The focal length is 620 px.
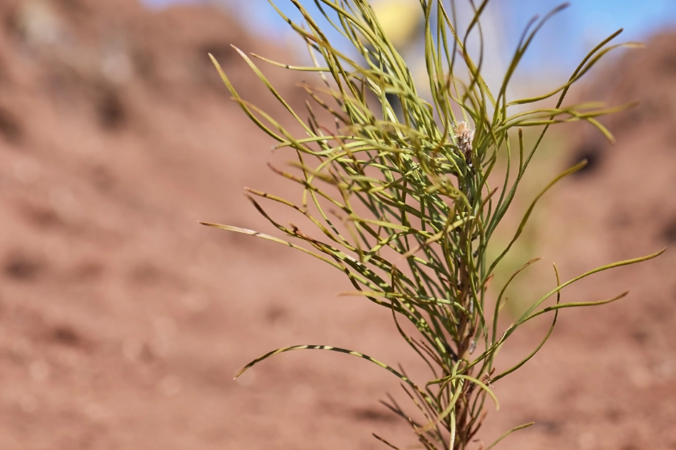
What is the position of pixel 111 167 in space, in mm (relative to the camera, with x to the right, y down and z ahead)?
(-1814, -462, 5033)

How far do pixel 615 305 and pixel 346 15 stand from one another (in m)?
3.52

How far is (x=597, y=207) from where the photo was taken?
19.9ft

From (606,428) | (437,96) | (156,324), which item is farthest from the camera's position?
(156,324)

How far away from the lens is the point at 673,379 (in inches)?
109

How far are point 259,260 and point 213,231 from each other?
47 cm

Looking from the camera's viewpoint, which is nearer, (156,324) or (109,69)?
(156,324)

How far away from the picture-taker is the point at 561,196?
257 inches

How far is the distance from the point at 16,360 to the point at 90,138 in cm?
301

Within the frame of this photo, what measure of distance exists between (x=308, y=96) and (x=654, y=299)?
334 cm

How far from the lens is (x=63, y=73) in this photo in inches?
206

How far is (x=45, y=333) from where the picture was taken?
2992 mm

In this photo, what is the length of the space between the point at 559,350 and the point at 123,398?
2350 millimetres

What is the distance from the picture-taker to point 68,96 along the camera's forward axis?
5264mm

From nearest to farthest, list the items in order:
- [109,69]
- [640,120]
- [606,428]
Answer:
[606,428]
[109,69]
[640,120]

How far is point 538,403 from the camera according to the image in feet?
9.27

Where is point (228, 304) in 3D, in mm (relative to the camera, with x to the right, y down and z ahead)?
(-674, 492, 3857)

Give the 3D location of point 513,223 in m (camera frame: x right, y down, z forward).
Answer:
(1.70, -0.02, 6.02)

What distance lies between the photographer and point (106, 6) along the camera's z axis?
19.7 feet

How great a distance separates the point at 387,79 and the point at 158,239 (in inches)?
154

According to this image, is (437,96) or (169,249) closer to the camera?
(437,96)

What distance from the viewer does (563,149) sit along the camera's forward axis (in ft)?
28.2
